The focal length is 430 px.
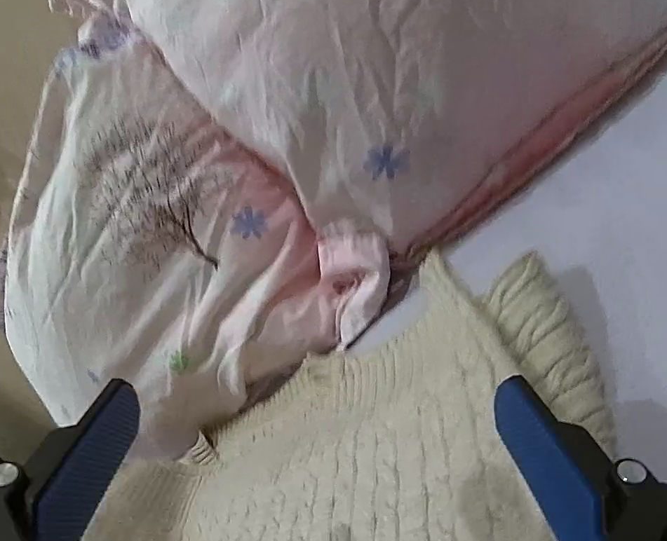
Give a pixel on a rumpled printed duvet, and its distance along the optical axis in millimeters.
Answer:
(137, 226), 291 millimeters

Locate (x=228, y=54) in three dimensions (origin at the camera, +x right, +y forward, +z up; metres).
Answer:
(-0.058, 0.218, 0.120)

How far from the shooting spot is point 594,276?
15.7cm

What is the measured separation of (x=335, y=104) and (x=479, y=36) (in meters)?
0.081

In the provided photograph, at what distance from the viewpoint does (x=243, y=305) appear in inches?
11.57

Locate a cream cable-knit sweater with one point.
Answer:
[355,514]

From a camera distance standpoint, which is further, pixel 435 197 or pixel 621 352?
pixel 435 197

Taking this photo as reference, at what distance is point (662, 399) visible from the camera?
105 mm

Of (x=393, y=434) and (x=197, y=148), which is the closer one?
(x=393, y=434)

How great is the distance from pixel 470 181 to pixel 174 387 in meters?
0.250

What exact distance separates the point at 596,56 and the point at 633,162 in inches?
2.44

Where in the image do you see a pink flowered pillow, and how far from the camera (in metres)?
[426,15], 0.179 metres

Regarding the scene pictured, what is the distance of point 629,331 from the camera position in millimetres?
130

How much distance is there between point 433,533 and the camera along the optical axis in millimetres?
133

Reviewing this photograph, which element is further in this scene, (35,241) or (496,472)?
(35,241)

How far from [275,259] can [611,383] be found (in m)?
0.226

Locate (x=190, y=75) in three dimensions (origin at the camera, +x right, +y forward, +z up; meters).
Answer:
(-0.088, 0.241, 0.120)

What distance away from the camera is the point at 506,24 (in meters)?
0.176

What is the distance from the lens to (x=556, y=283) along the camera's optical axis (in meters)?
0.173

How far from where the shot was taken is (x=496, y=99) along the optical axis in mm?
199
